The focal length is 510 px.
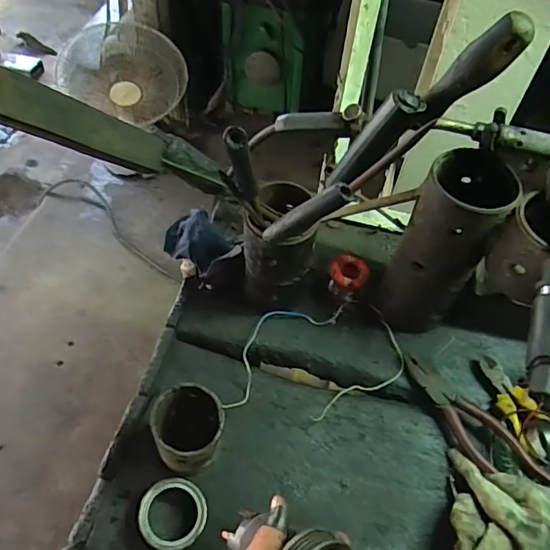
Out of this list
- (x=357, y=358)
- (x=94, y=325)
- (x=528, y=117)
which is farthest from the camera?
(x=528, y=117)

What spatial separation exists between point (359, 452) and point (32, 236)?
161.0 cm

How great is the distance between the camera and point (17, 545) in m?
1.378

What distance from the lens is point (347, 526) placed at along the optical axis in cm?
53.6

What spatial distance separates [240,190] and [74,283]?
4.634 ft

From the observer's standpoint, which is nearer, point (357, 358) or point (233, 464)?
point (233, 464)

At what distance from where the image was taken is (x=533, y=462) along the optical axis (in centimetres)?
55.5

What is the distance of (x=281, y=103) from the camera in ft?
7.217

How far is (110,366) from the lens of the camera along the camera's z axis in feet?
5.558

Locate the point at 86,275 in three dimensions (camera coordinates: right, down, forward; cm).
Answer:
(-64.3, 0.0, 173.8)

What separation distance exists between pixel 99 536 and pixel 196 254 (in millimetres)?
336

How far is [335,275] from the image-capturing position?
25.59 inches

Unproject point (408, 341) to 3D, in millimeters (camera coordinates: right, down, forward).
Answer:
(171, 86, 657)

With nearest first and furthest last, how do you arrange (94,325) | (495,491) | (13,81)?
(13,81)
(495,491)
(94,325)

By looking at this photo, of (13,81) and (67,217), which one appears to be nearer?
(13,81)

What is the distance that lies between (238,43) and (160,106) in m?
0.394

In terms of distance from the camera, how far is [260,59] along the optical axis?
2.113 metres

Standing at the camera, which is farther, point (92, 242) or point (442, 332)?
point (92, 242)

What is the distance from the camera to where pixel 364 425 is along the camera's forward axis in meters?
0.599

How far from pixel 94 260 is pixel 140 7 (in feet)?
3.187

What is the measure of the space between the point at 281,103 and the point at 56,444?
5.166 ft

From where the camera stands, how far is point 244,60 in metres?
2.144

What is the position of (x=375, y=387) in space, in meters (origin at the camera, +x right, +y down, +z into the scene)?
(0.124, 0.138, 0.628)
